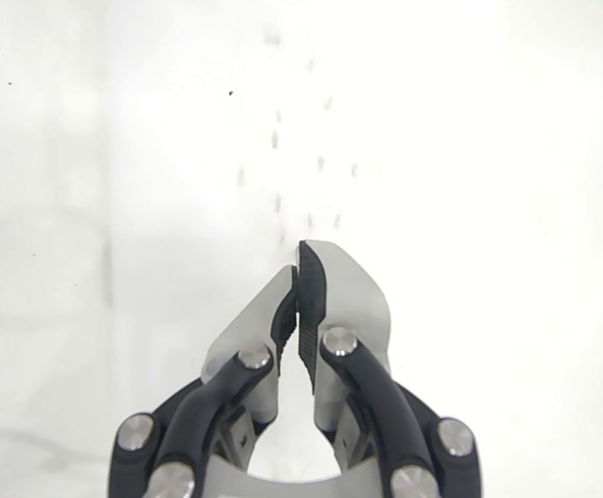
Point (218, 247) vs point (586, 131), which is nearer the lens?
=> point (218, 247)
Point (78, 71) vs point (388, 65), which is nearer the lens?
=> point (78, 71)
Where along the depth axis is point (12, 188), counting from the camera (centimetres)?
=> 14.5
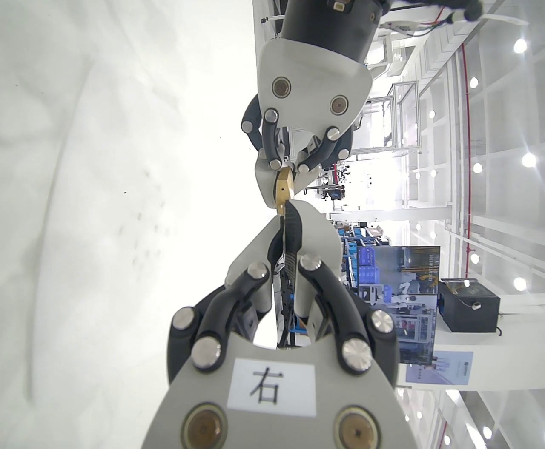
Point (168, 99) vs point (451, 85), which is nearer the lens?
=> point (168, 99)
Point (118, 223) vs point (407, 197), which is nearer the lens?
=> point (118, 223)
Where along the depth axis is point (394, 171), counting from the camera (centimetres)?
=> 701.3
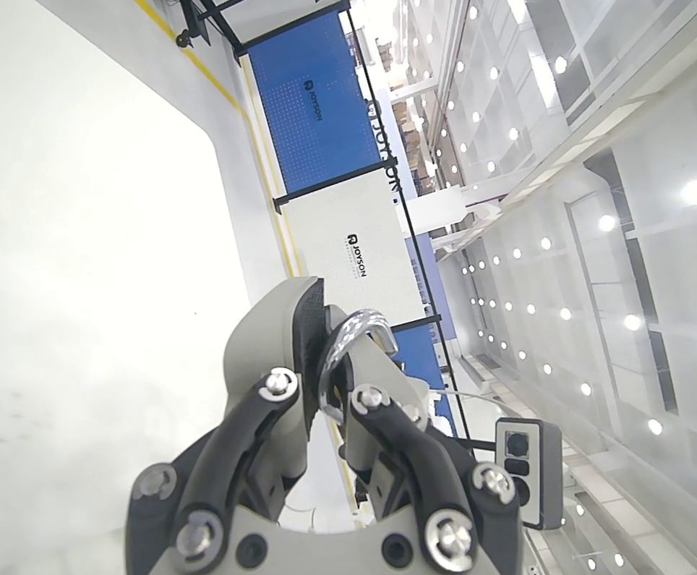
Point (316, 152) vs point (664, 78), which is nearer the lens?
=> point (316, 152)
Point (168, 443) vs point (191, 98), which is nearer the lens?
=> point (168, 443)
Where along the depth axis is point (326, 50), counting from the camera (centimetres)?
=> 319.8
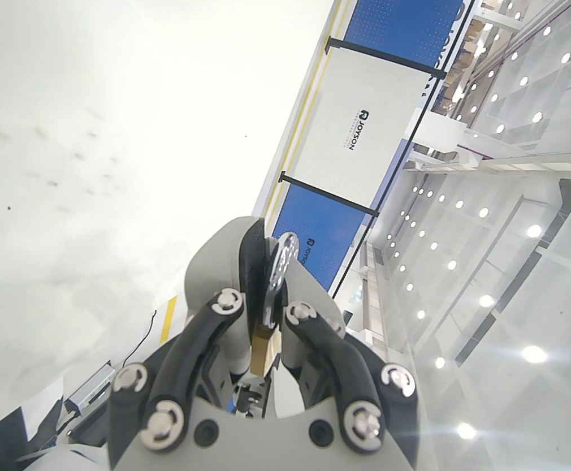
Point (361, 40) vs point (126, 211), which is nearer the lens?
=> point (126, 211)
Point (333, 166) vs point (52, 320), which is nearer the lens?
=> point (52, 320)
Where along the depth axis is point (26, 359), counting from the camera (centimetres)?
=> 20.6
